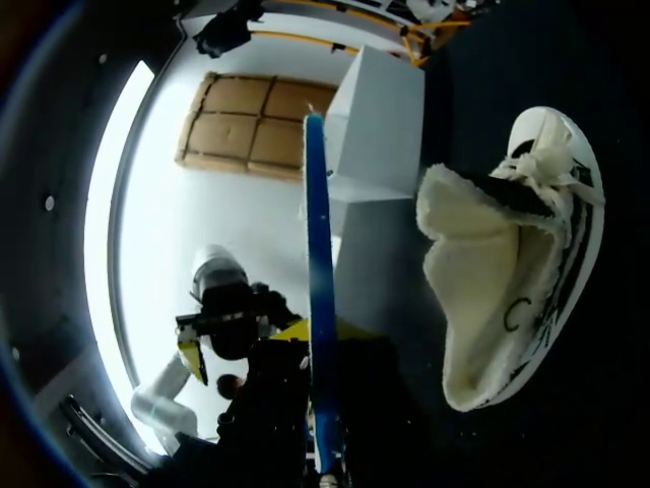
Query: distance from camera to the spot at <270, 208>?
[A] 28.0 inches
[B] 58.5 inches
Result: B
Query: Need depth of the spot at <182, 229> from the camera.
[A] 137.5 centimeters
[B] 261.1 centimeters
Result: A
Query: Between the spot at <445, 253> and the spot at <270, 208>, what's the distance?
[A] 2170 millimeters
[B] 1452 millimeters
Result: B
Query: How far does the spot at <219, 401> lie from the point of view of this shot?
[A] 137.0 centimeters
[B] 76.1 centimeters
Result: A
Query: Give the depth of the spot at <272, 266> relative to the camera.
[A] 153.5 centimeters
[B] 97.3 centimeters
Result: A
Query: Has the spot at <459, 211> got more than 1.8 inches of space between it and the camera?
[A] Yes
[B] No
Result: A
